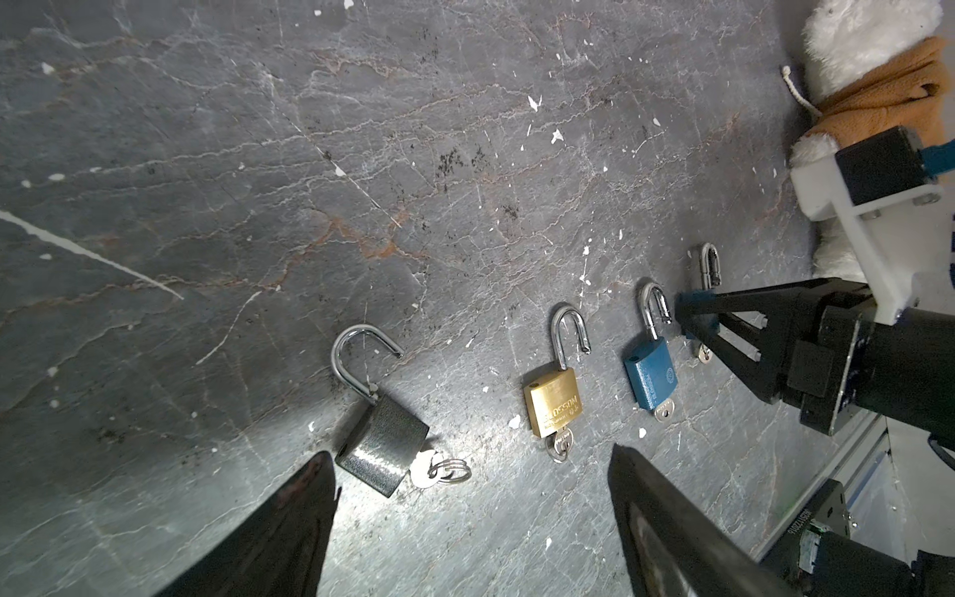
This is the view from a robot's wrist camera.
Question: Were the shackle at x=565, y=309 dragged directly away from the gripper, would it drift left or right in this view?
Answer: right

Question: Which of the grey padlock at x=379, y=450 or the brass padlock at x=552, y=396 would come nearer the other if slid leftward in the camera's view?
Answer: the brass padlock

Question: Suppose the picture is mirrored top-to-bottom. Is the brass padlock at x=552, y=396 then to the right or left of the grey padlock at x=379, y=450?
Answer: right

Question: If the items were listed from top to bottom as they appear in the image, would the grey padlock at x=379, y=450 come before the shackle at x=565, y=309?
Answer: no

